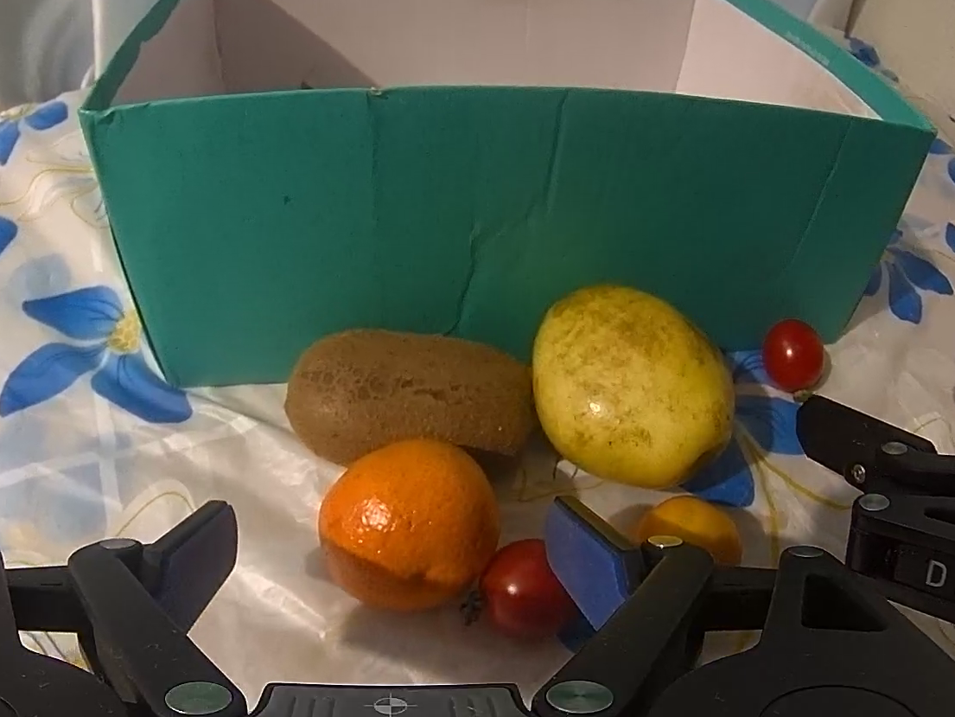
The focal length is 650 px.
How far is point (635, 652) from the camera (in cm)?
6.8
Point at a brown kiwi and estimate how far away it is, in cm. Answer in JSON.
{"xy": [365, 389], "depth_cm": 18.2}
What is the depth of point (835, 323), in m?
0.226
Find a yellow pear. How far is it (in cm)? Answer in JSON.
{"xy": [633, 389], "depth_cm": 16.2}
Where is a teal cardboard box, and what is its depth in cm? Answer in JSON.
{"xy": [431, 136], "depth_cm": 15.6}
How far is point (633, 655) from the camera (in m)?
0.067
